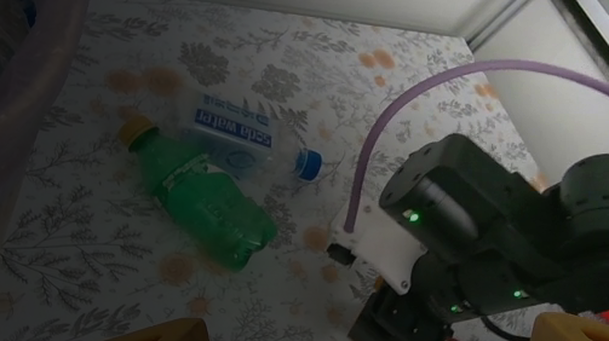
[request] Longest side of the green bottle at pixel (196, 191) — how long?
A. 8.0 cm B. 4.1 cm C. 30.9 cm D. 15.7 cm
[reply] D
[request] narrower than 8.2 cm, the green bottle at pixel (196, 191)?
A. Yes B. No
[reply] A
